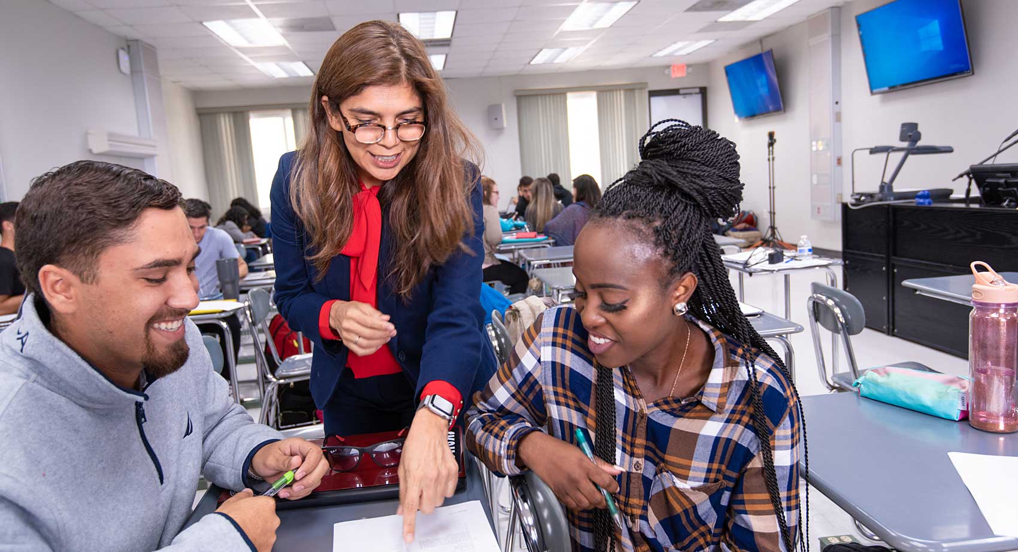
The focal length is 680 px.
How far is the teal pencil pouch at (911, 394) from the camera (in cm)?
141.8
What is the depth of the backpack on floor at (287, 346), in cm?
359.4
